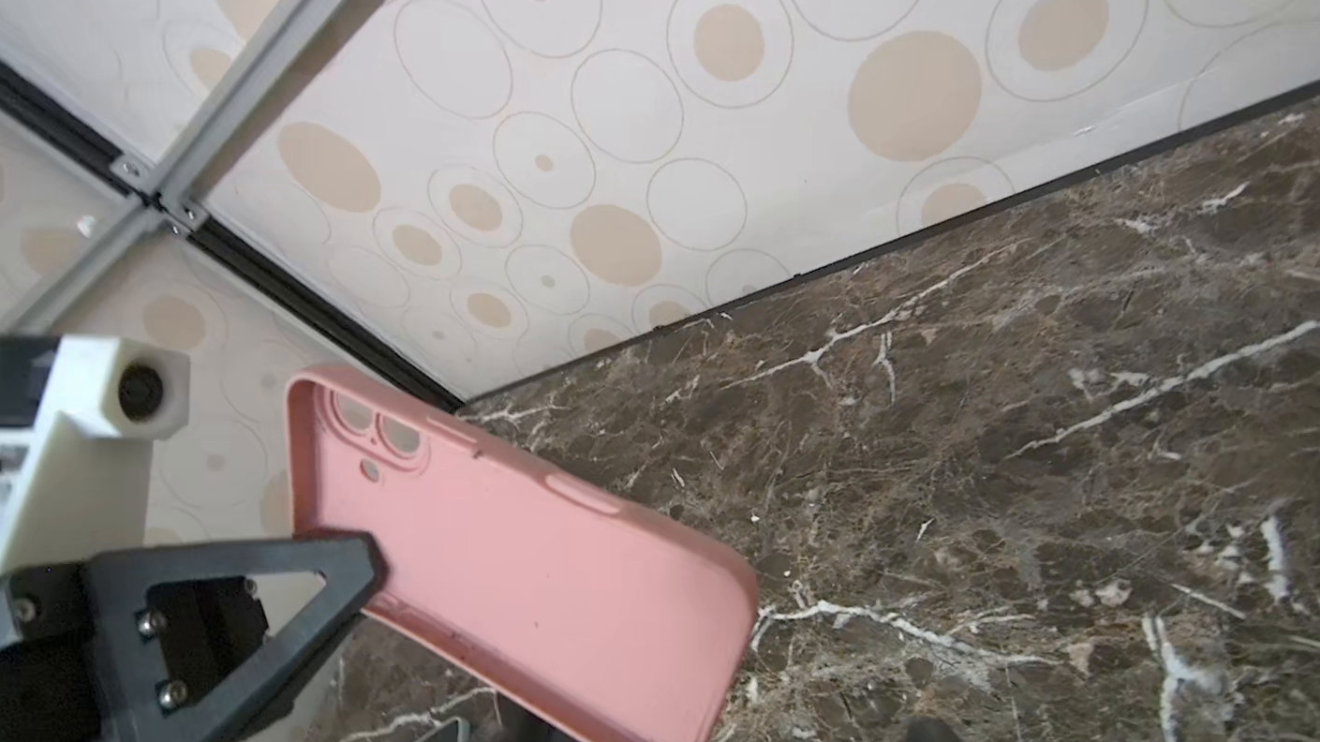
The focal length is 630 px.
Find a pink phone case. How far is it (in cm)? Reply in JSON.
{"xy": [545, 583], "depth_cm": 18.4}
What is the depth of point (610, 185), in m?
0.642
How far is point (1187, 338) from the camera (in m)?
0.383
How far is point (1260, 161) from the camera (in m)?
0.419
